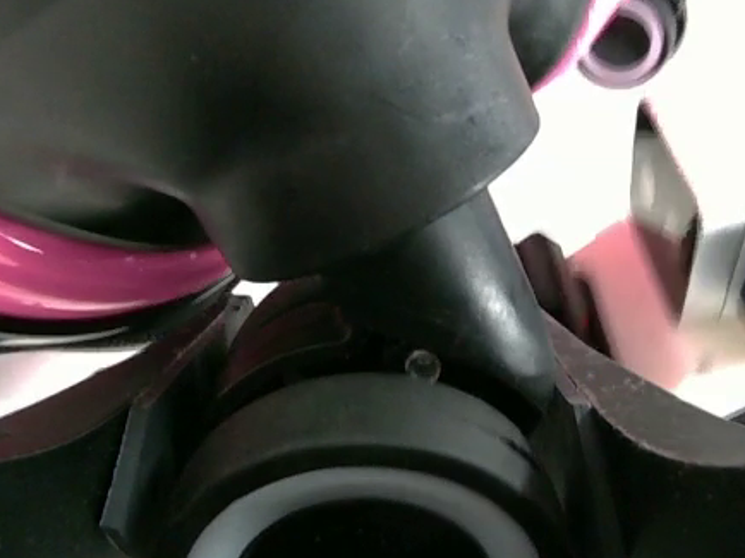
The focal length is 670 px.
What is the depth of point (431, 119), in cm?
7.6
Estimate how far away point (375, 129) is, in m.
0.075
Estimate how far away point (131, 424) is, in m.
0.081
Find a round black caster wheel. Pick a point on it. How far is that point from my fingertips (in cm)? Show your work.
Where the fingertips would meet: at (374, 306), depth ~ 14.9 cm
Round black caster wheel: at (380, 505), depth ~ 7.4 cm
Forward = object depth - fingertip depth = 7.4 - 14.9 = -7.5 cm
Right of the fingertips ~ 0.4 cm
Down from the fingertips ~ 1.4 cm
Distance = sqrt(forward**2 + right**2 + down**2) = sqrt((-7.5)**2 + 0.4**2 + 1.4**2) = 7.6 cm
